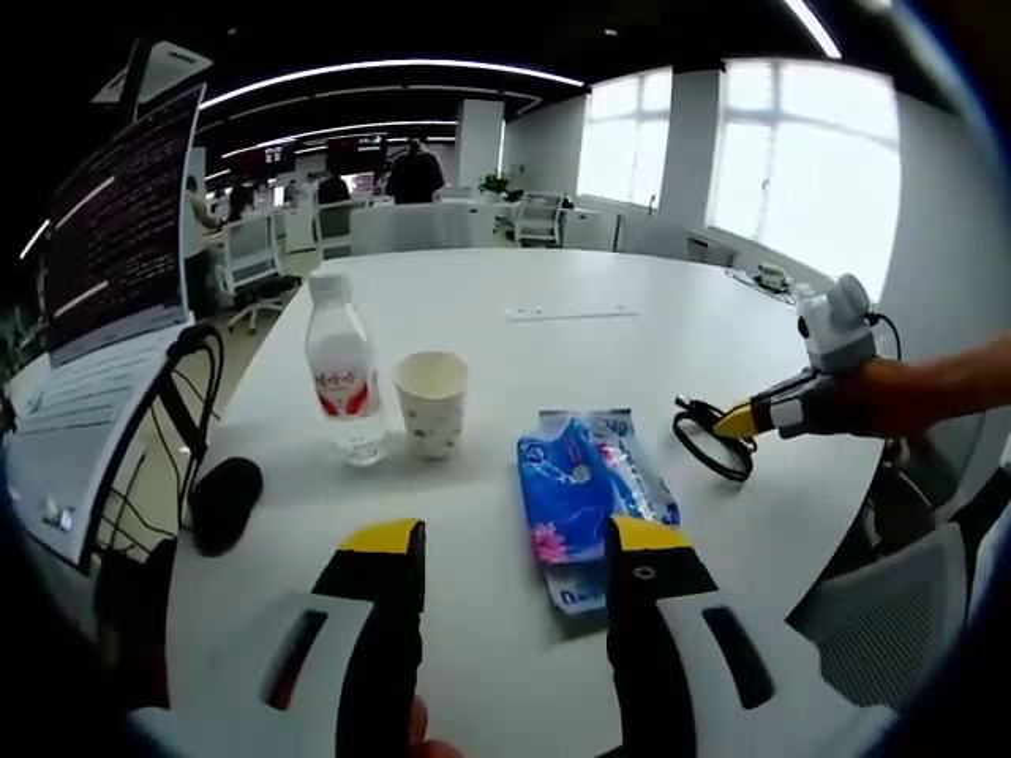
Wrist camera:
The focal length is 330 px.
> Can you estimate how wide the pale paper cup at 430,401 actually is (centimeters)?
Best guess: 5.3 centimeters.
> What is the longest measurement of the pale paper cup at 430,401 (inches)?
About 3.8 inches, I think.
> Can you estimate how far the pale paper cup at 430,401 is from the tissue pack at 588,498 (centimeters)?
Just about 14.1 centimeters.
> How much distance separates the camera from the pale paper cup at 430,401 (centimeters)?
It's roughly 24.8 centimeters from the lens.
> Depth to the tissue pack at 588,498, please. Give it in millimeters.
I'd estimate 239 millimeters.
